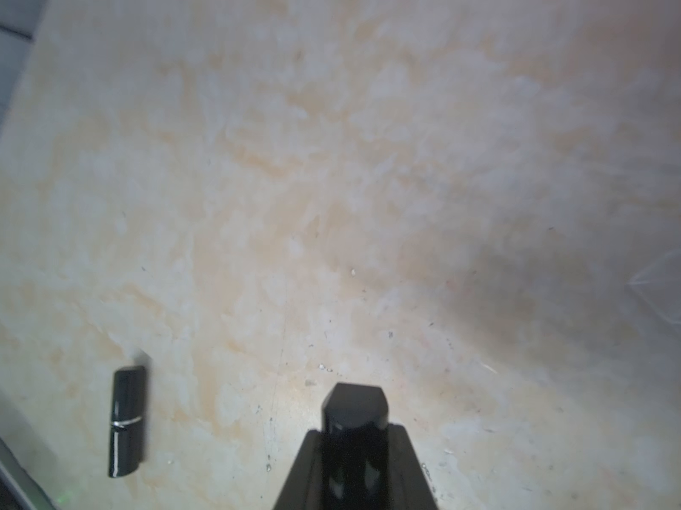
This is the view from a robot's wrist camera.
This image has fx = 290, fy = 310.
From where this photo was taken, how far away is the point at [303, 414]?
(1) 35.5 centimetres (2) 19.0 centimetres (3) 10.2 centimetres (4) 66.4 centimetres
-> 2
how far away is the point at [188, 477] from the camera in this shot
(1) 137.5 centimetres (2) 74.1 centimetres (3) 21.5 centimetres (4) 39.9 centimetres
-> 3
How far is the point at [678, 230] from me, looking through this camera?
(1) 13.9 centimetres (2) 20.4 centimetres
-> 1
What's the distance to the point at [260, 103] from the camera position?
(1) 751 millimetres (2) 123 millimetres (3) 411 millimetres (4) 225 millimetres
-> 4
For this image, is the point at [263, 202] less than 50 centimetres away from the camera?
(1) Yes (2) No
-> 1
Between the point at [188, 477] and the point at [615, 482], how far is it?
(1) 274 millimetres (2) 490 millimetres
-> 1
